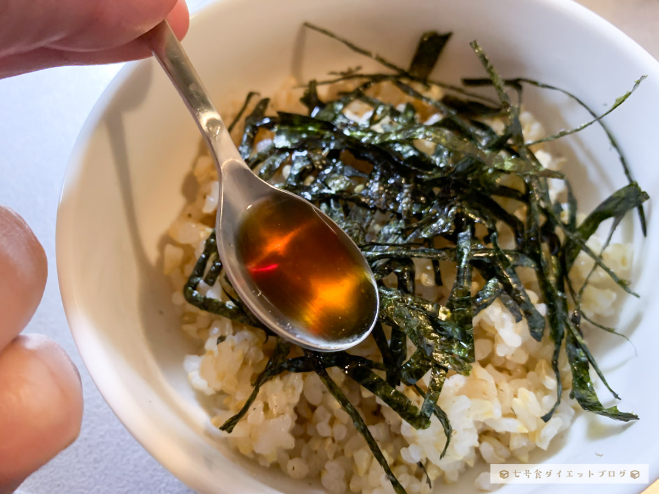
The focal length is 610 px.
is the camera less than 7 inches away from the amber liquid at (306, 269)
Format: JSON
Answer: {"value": true}
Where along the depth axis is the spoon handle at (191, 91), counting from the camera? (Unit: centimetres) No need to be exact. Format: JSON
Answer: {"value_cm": 12}
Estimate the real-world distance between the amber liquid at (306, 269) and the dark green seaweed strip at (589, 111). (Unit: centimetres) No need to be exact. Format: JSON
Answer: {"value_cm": 7}
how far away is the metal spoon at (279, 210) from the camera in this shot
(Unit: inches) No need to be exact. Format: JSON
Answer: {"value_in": 5}
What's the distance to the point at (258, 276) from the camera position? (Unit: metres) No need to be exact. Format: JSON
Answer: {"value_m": 0.12}
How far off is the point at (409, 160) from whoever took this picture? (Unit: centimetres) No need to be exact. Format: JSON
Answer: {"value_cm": 14}
